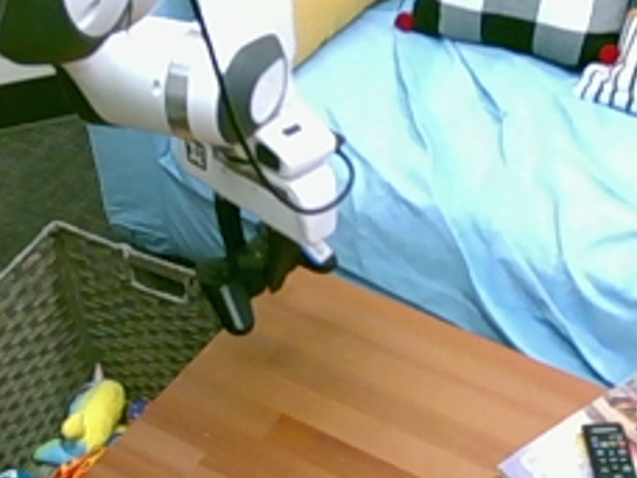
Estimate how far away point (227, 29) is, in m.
0.942
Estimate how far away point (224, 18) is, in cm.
94.6
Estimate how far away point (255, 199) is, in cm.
112.5
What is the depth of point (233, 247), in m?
1.217
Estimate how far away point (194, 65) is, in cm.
92.9
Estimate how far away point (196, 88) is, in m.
0.932
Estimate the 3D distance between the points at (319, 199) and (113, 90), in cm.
22.5
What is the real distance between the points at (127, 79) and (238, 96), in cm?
9.4
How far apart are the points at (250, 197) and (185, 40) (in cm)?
22.0
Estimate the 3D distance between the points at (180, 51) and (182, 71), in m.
0.017
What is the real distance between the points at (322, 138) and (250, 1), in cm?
14.8
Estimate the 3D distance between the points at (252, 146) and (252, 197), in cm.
8.1
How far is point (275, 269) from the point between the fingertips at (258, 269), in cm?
4.5
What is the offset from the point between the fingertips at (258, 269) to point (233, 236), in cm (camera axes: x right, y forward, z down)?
-2.5, -1.7, -3.4
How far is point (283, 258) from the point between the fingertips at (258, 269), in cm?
5.1
